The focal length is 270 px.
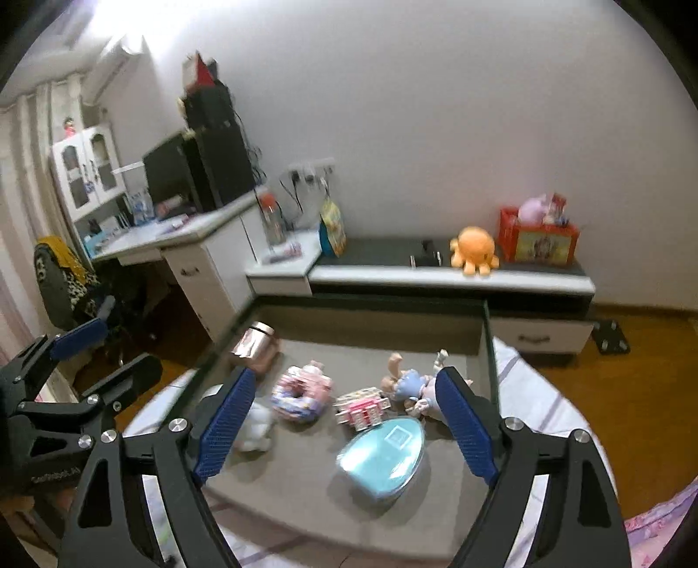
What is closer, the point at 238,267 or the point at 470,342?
the point at 470,342

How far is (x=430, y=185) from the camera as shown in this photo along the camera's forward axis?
1.035 m

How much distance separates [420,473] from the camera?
0.177m

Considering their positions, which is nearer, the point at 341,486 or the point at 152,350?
the point at 341,486

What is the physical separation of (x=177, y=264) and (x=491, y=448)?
1.215 metres

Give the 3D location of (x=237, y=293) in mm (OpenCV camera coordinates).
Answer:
(-453, -25, 1099)

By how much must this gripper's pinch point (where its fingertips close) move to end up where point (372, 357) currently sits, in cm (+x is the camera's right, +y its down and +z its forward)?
(3.1, 2.7, 15.9)

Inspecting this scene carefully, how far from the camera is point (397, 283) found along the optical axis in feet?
3.111

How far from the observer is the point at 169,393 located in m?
0.288

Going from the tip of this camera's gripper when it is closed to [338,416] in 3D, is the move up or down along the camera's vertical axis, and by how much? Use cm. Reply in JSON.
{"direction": "down", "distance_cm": 5.8}

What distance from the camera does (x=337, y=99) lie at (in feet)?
2.971

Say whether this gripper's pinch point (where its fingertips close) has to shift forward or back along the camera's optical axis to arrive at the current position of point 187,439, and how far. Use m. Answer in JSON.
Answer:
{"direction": "back", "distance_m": 0.061}

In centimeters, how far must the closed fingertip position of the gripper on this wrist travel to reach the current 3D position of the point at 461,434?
6.4

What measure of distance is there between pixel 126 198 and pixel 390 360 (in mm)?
2449

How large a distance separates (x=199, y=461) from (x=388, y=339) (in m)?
0.251

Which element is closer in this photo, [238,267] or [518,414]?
[518,414]

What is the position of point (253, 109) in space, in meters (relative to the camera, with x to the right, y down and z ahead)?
(-0.431, -0.912, 1.008)

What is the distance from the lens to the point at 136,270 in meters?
1.507

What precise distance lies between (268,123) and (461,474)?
4.534 feet

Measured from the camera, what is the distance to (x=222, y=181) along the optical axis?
998 millimetres

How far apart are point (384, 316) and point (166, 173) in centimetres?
154.8

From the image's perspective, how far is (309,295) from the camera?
31.3 centimetres

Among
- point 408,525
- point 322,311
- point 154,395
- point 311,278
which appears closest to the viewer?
point 408,525

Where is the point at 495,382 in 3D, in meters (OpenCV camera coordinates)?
(0.115, 0.063, 0.173)

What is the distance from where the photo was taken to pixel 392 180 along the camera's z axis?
1.074 meters

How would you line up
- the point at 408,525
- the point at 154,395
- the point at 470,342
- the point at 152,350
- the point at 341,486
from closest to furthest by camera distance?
the point at 408,525, the point at 341,486, the point at 470,342, the point at 154,395, the point at 152,350

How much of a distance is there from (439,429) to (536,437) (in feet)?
0.531
